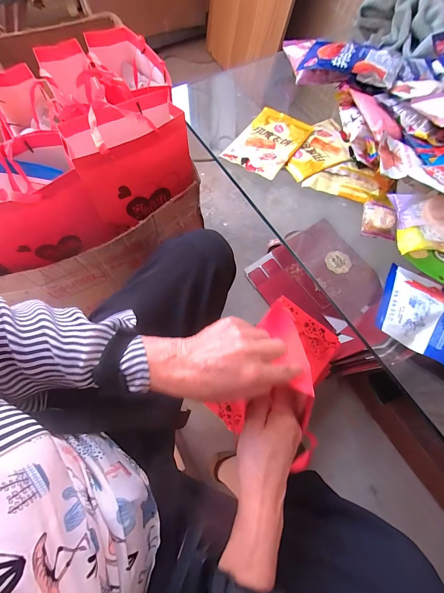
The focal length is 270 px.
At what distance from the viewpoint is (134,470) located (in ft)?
0.97

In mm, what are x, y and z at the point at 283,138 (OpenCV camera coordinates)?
(108, -275, 468)

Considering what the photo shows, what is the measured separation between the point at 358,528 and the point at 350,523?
12 millimetres

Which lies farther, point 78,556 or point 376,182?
point 376,182

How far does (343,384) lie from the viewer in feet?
2.49

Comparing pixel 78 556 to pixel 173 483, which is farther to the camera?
pixel 173 483

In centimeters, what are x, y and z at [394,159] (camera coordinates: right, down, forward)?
(26.7, -21.2, 41.6)

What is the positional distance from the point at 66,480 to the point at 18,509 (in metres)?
0.05

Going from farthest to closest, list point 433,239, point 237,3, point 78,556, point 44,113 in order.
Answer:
point 237,3, point 44,113, point 433,239, point 78,556

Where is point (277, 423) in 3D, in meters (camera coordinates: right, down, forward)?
(0.058, 0.135, 0.285)

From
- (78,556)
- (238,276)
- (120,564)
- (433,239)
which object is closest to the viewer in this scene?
(78,556)

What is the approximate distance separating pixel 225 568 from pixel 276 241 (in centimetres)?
83.0

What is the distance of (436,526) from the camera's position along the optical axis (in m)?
0.61

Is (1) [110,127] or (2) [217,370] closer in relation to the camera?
(2) [217,370]

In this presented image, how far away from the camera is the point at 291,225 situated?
1024mm

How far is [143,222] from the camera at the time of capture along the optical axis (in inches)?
18.26

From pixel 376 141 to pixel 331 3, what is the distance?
0.87 metres

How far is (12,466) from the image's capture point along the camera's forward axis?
18.6 cm

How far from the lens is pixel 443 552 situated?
22.86 inches

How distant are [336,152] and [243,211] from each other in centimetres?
55.0

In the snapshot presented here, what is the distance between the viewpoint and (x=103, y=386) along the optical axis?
29.9 centimetres

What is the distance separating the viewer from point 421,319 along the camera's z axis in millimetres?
336

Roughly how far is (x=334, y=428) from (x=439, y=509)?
10.16 inches
